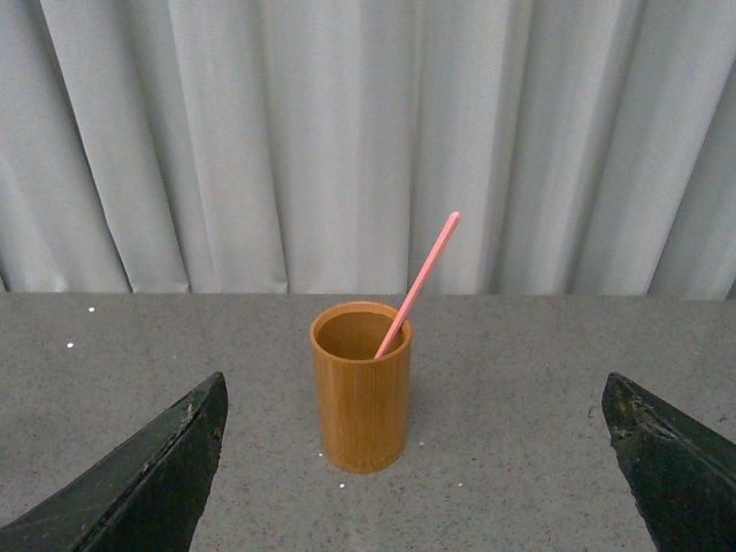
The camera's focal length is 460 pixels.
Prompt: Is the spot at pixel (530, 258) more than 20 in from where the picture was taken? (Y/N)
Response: Y.

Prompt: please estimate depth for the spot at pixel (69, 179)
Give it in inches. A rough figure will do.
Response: Maybe 22 in.

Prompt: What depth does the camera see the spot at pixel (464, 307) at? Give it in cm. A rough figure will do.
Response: Its depth is about 62 cm.

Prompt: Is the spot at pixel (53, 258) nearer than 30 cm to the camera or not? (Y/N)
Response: N.

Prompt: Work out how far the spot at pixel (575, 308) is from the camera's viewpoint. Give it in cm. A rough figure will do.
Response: About 62 cm.

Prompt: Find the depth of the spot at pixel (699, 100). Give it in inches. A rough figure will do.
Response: The camera is 21 in from the spot at pixel (699, 100).

